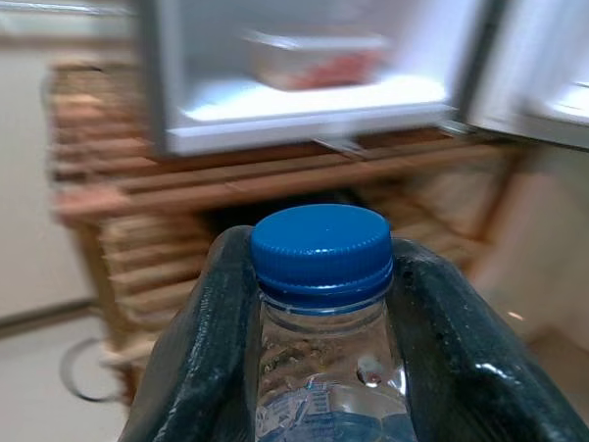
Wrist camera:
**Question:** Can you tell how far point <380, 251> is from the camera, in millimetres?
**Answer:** 74 mm.

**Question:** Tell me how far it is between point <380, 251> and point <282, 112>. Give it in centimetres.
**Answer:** 35.6 cm.

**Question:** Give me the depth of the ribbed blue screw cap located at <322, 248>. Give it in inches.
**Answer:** 2.8 in.

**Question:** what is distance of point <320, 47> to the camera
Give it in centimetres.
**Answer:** 45.4 cm.

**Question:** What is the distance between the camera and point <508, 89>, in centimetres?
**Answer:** 46.7 cm.

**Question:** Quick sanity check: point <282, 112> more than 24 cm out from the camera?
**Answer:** Yes.

